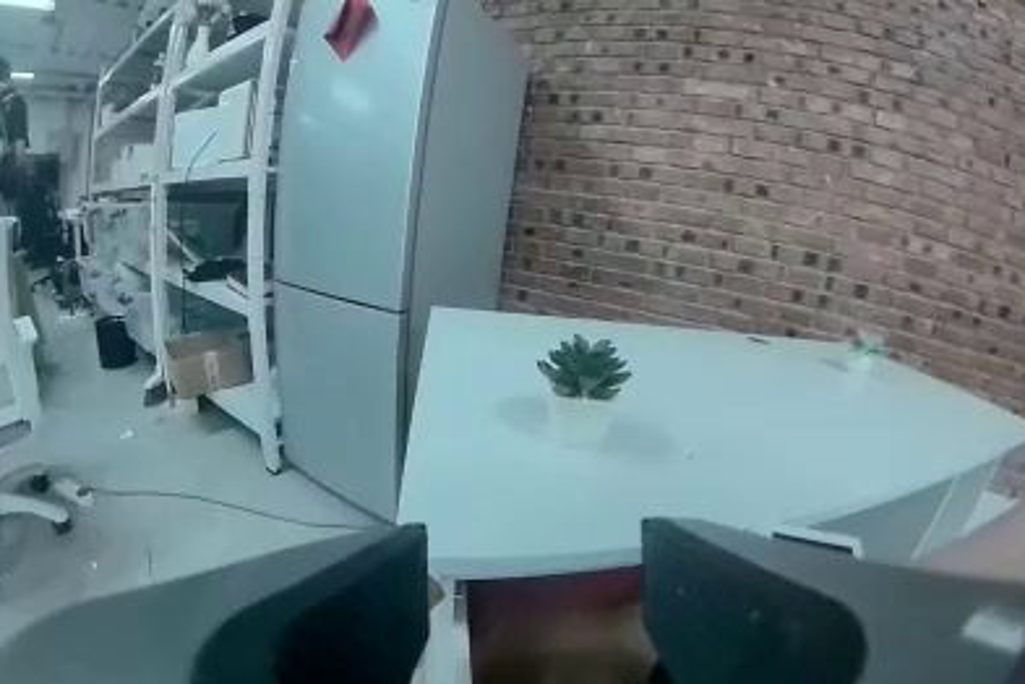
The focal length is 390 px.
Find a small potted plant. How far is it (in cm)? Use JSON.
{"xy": [585, 377], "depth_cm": 28.4}
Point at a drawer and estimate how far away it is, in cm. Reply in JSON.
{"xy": [533, 648], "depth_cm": 33.5}
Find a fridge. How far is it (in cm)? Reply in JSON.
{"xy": [400, 134], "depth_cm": 78.1}
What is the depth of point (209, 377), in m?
1.211
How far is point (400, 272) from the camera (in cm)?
84.2
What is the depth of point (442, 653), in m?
0.253
